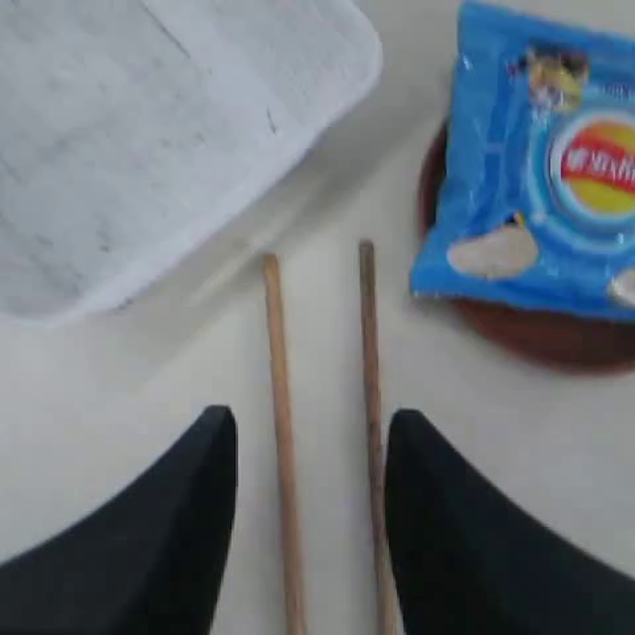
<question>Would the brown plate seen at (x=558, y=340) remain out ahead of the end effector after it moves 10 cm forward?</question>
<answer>yes</answer>
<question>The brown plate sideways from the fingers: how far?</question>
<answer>right 11.9 cm</answer>
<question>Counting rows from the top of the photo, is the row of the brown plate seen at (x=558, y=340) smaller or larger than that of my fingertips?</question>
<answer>smaller</answer>
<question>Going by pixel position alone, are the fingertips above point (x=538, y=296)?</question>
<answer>no</answer>
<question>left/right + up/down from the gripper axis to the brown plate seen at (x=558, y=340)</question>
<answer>right 11.9 cm, down 5.0 cm</answer>
